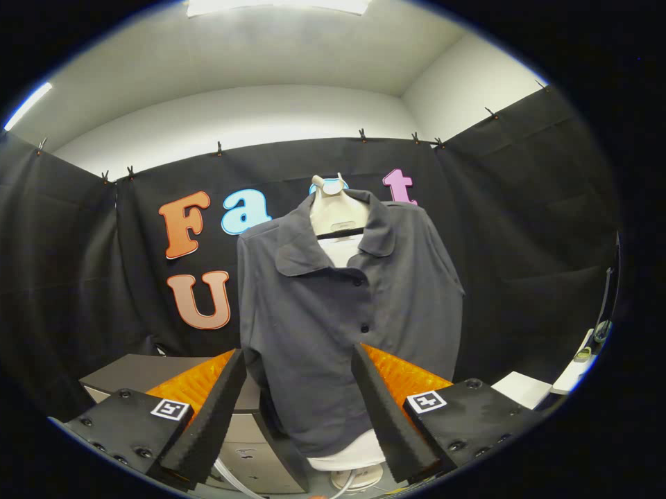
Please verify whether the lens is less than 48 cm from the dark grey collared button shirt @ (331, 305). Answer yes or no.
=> Yes
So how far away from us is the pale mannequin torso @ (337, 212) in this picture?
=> 45.0 cm
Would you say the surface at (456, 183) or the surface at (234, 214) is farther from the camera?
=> The surface at (456, 183)
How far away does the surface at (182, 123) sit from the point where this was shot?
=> 121.8 cm
